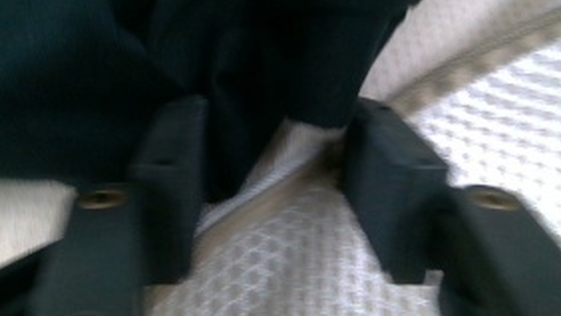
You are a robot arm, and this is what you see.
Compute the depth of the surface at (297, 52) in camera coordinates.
About 9.3cm.

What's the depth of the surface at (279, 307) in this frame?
I'd estimate 11.0cm.

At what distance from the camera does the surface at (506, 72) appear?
About 11.9cm.

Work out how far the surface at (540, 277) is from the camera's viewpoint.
The camera is 5.5cm from the surface at (540, 277).

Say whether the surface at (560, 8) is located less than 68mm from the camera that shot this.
No.

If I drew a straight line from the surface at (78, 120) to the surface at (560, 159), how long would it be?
They're about 12.2cm apart.

